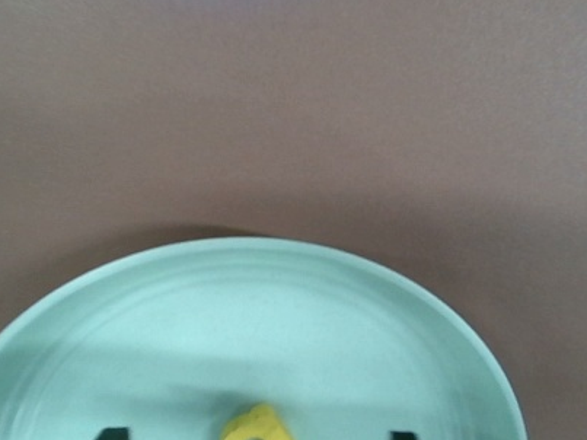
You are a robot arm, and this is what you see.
From where the picture was taken, the spot at pixel (570, 213) is about 0.198 metres away.
Looking through the camera, the spot at pixel (289, 29) is about 0.177 metres away.
The distance separating the spot at pixel (299, 378) and the spot at pixel (216, 392) is roughly 0.030 metres.
From the look of it, the spot at pixel (351, 436) is 0.205 metres from the camera.
